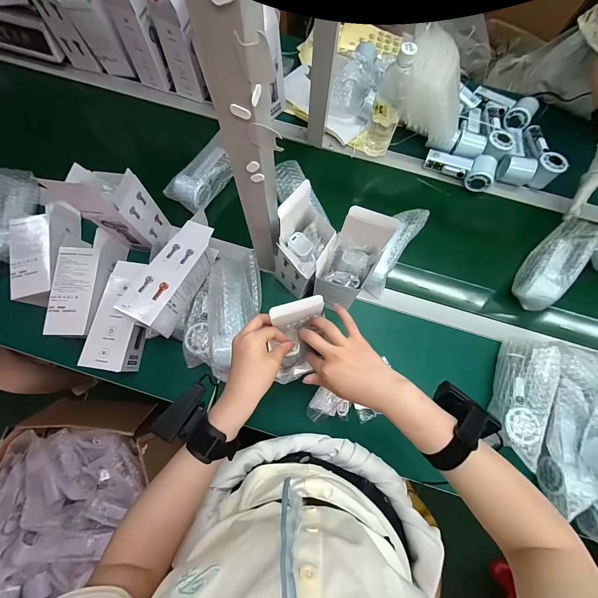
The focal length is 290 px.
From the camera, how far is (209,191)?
2.042 feet

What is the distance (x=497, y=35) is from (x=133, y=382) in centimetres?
202.1

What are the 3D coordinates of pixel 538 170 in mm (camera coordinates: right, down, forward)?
(535, -287, 637)

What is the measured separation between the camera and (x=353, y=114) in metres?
0.694

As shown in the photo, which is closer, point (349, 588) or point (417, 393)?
point (349, 588)

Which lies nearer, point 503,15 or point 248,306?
point 248,306

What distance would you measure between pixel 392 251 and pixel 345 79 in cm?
42.4

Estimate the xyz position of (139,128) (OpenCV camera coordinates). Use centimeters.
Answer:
(-54.1, -57.8, 96.8)

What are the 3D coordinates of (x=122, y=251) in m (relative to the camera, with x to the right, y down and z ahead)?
(-0.363, -0.097, 0.586)

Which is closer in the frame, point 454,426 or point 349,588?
point 349,588

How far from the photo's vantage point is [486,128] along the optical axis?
2.258 ft

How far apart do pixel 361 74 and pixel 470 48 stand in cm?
85.3

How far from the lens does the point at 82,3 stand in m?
0.582

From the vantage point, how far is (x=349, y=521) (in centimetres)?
27.8

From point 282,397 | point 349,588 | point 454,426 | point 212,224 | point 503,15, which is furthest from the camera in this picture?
point 503,15

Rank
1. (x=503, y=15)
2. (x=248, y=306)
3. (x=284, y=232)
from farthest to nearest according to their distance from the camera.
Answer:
(x=503, y=15)
(x=248, y=306)
(x=284, y=232)

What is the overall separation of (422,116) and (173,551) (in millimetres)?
810

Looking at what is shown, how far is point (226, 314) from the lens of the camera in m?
0.452

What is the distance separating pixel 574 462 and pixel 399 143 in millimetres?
727

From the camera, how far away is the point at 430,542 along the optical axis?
0.390 m

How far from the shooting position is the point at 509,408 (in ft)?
1.626

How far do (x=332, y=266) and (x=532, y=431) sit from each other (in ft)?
1.414

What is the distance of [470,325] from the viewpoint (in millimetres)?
646
